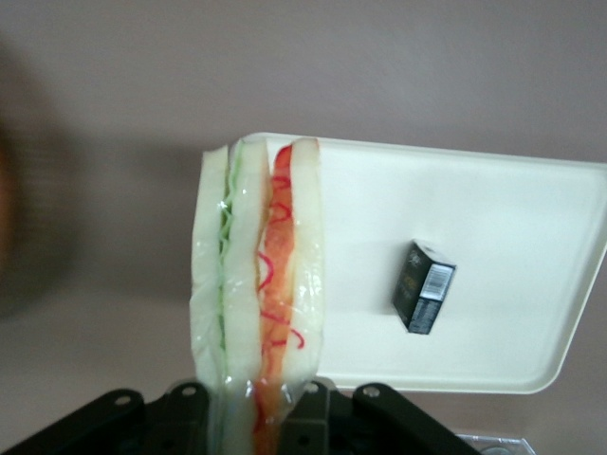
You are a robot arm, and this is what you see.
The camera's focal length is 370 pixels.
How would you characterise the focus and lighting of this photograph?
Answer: The photograph is somewhat soft and blurry, with dim lighting.
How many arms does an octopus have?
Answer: An octopus has eight arms.
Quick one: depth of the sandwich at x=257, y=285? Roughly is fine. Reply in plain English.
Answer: 13 centimetres or so.
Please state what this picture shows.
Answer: A black gripper is holding a wrapped sandwich at the edge of a white tray, on which a small dark box is resting.
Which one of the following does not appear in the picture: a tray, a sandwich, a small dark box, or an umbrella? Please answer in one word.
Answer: Umbrella
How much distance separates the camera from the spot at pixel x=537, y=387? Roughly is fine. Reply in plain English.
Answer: The spot at pixel x=537, y=387 sits about 43 centimetres away.
